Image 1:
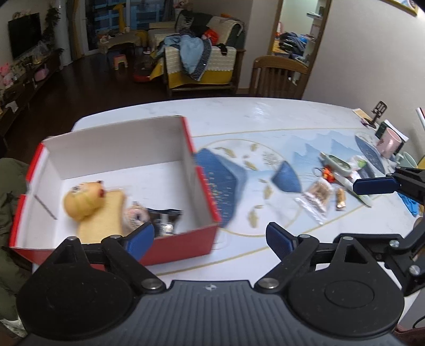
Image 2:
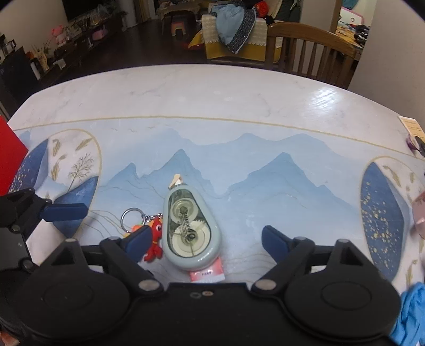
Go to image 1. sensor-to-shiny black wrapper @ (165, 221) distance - 28.6 centimeters
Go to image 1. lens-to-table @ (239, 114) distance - 55.4 centimeters
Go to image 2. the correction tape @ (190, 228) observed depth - 15.3 centimeters
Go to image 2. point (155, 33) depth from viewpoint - 255.9 centimeters
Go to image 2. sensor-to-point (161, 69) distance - 37.4 centimeters
